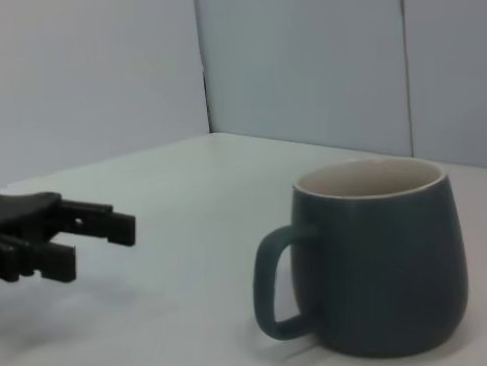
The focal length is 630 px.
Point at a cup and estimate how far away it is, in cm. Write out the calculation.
Location: (373, 236)
Edges: (256, 257), (464, 257)
Apparent span = 464 - 256 = 208 px
Real span ~ 11.2 cm
Distance from the camera = focal length * real span / apparent span = 630 * 11.2 / 208 = 33.9 cm
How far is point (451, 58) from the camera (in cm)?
63.7
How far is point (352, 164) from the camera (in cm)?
37.5
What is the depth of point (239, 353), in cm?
35.7
